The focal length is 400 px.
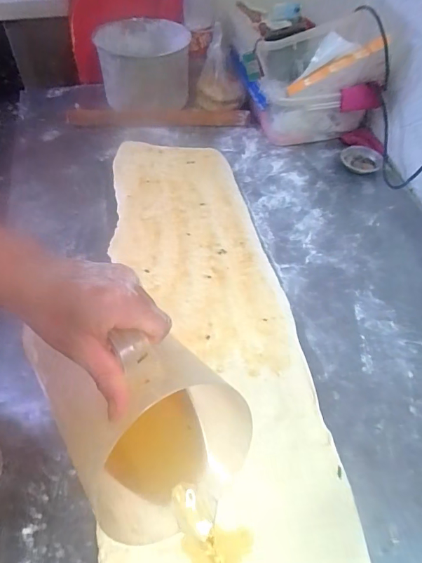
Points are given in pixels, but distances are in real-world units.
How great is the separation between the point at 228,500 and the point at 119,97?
870 millimetres

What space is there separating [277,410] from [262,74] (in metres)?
0.61

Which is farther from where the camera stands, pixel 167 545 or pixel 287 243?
pixel 287 243

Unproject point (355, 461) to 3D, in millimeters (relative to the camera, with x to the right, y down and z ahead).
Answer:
(176, 219, 485)

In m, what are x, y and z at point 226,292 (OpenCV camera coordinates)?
(0.025, 0.017, 0.637)

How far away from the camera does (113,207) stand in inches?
29.50

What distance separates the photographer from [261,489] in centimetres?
46.4

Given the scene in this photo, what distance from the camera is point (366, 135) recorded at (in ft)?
2.87

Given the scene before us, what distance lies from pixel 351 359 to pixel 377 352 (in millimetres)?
41

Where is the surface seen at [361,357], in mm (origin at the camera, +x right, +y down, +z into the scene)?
(217, 110, 575)

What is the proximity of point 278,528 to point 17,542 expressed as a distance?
0.28 m

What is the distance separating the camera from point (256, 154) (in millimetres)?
856

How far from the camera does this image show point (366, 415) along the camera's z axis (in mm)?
521

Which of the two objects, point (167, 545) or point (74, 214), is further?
point (74, 214)

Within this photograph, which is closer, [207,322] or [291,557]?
[291,557]

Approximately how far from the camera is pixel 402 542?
0.43 meters

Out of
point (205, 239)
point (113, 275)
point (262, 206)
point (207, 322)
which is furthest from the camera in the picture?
point (262, 206)

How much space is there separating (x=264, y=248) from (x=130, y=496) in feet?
1.53

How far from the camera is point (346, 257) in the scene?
68.7 centimetres

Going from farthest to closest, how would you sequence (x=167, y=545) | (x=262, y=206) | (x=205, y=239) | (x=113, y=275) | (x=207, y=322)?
1. (x=262, y=206)
2. (x=205, y=239)
3. (x=207, y=322)
4. (x=167, y=545)
5. (x=113, y=275)

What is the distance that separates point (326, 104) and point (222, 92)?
0.824 ft

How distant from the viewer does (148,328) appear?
268 millimetres

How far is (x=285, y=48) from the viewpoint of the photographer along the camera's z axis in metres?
0.70
